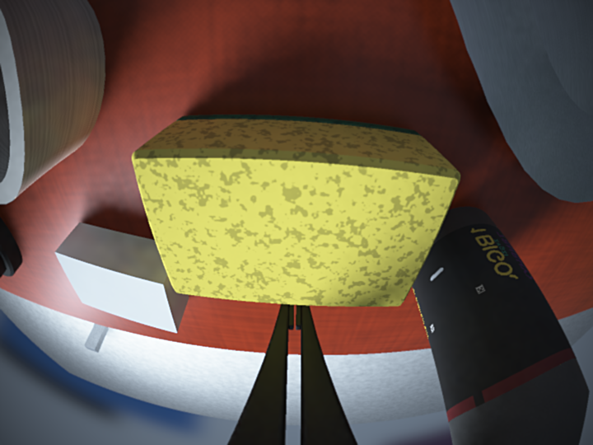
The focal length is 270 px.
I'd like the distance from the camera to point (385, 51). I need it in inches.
Close to 3.2 in.
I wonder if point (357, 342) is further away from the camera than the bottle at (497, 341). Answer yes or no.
Yes.
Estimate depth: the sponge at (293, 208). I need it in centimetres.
The sponge at (293, 208) sits about 7.7 cm away.
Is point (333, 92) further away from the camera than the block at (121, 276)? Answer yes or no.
No.
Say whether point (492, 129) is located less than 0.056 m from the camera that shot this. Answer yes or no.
No.
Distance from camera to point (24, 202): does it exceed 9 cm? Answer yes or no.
Yes.
